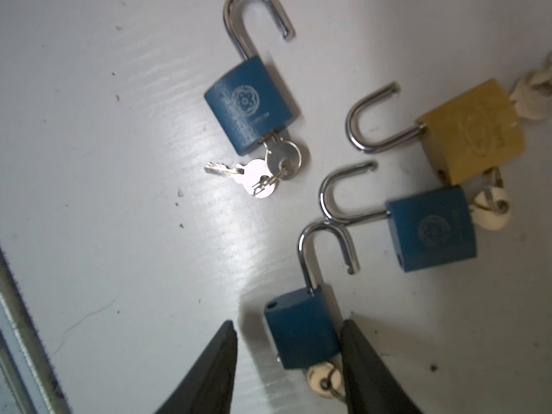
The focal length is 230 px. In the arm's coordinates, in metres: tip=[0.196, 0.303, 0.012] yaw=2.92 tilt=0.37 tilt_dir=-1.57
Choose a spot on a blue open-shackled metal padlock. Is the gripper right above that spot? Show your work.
Blue open-shackled metal padlock: at (302, 333)
Going straight down, the gripper lands at: (286, 333)
Gap right in the picture ≈ 0.007 m
Gap up in the picture ≈ 0.003 m
Picture right, in the arm's axes = (cos(yaw), sin(yaw)) = (cos(2.92), sin(2.92)) = (-0.976, 0.220)
Picture up, in the arm's axes = (-sin(yaw), cos(yaw)) = (-0.220, -0.976)
Move = gap right · picture right + gap up · picture up = 0.007 · (-0.976, 0.220) + 0.003 · (-0.220, -0.976) = (-0.007, -0.001) m
Goal = tip + move = (0.196, 0.303) + (-0.007, -0.001) = (0.189, 0.302) m
Distance to move = √((-0.007)² + (-0.001)²) = 0.007 m
Lined up (within 0.02 m)? 0.007 < 0.02, so yes
